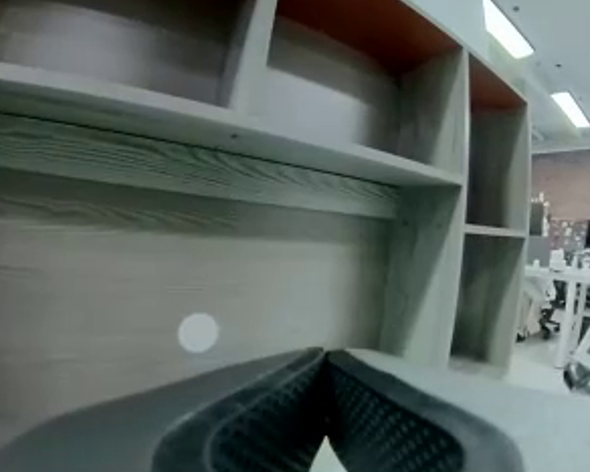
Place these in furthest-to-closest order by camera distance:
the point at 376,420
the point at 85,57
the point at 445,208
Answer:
the point at 445,208 > the point at 85,57 > the point at 376,420

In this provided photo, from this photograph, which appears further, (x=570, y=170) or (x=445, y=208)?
(x=570, y=170)

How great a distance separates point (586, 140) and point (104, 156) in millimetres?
5640

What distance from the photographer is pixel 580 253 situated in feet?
6.173

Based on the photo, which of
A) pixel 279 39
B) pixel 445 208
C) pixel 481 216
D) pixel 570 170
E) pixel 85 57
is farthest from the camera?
pixel 570 170

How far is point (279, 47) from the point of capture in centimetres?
36.5

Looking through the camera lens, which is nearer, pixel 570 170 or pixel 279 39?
pixel 279 39

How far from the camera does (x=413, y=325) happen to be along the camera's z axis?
1.458 ft

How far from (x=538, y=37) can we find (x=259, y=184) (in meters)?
3.349

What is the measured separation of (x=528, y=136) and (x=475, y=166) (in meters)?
0.134

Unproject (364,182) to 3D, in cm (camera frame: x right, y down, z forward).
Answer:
(10.3, -7.9, 43.7)

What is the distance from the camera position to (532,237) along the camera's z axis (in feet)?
6.903

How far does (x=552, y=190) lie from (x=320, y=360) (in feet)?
18.524

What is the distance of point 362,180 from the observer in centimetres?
43.5

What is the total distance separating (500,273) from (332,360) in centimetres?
59.3

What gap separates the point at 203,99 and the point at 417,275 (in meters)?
0.386

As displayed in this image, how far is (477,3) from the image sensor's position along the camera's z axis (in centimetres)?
61.7

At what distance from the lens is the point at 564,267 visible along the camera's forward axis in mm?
1879

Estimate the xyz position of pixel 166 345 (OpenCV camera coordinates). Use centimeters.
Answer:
(-15.3, 13.2, 34.7)

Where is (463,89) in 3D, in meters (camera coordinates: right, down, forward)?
(0.242, -0.210, 0.368)

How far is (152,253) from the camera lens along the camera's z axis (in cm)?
32.8

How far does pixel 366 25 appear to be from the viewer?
1.174 ft

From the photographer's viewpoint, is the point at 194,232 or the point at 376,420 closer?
the point at 376,420
